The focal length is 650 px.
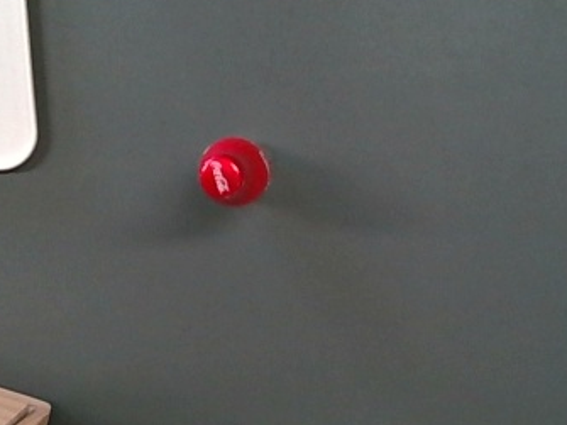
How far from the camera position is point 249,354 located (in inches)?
23.17

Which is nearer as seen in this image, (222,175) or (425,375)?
(222,175)

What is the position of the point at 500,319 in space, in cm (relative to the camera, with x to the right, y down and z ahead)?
(19.5, 9.7, 58.4)

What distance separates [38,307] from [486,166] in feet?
1.38

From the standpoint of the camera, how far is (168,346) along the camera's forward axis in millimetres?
589

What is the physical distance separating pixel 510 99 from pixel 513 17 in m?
0.07

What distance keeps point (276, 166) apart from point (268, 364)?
0.589 ft

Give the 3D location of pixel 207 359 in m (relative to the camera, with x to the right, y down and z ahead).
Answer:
(-0.070, 0.135, 0.589)

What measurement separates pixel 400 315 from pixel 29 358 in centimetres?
34.1

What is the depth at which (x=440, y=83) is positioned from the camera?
57.0 cm

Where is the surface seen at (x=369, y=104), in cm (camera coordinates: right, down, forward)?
(7.5, -9.3, 57.2)

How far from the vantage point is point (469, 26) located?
56.6 centimetres

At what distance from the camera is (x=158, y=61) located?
571mm

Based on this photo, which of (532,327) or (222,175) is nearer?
(222,175)

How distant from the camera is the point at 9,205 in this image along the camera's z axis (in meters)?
0.58

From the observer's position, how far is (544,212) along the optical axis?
577 millimetres

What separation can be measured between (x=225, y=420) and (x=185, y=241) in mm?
171

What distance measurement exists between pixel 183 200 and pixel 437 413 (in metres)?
0.30

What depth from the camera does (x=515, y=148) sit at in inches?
22.57

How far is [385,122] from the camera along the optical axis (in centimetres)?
57.3

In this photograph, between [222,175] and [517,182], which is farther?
[517,182]
